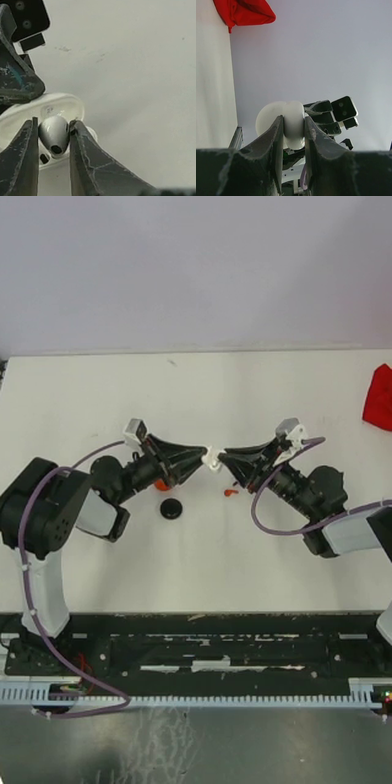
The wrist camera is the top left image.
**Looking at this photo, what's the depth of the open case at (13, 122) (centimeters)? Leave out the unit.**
16.8

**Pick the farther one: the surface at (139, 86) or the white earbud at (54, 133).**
surface at (139, 86)

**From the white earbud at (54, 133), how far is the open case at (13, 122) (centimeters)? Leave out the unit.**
3.7

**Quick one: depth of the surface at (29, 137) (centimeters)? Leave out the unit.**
11.8

